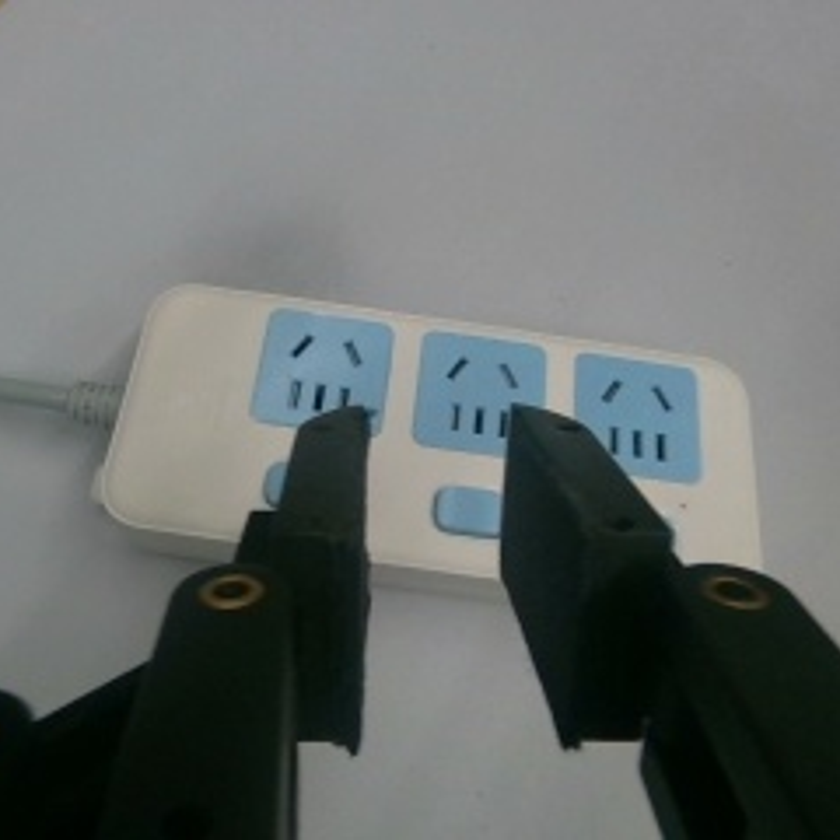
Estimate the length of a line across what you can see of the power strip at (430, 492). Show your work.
True span ≈ 7.1 cm
Edges: (418, 587), (453, 323)
Span in the image = √((453 - 418)² + (587 - 323)²) = 266 px
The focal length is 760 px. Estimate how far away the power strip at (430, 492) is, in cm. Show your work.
Depth = focal length × true span / span in the image = 760 × 7.1 / 266 = 20.3 cm
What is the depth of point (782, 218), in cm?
26.9
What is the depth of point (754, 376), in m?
0.243
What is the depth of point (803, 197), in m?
0.273
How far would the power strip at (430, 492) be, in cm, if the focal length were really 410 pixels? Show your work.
Depth = focal length × true span / span in the image = 410 × 7.1 / 266 = 10.9 cm
